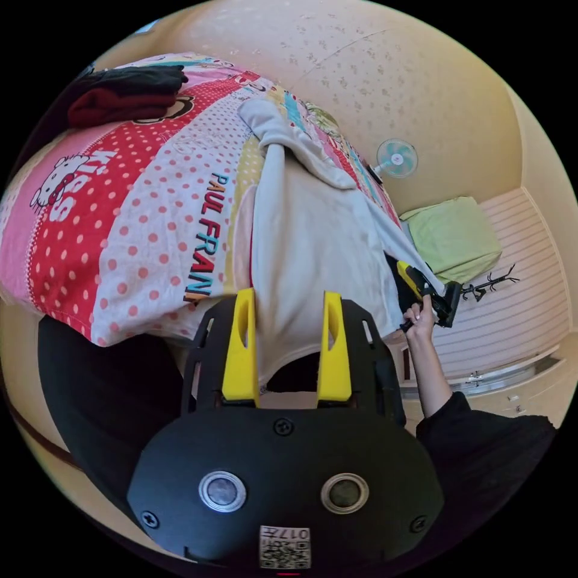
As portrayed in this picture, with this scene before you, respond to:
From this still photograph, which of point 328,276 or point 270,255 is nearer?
point 270,255

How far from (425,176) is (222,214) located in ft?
8.311

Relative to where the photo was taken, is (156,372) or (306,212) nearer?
(156,372)

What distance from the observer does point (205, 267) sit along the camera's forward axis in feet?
0.533

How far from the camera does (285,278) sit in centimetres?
23.1

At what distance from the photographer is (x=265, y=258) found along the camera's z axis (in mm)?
200

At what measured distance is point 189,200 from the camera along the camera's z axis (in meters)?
0.162

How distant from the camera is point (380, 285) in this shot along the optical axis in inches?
18.18

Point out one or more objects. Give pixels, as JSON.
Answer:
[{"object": "patterned bedspread", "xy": [150, 199]}]

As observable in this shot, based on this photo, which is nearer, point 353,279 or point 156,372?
point 156,372

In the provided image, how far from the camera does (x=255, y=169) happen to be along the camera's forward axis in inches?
10.33

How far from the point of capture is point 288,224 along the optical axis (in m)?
0.270

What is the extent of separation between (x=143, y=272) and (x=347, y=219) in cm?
51.1

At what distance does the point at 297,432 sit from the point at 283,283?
0.191 m

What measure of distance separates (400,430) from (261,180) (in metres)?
0.328

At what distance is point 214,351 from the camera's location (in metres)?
0.076

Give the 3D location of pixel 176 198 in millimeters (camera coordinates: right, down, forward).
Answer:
(-136, -112, 151)

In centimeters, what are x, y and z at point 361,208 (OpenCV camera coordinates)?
(25.7, -32.5, 55.6)
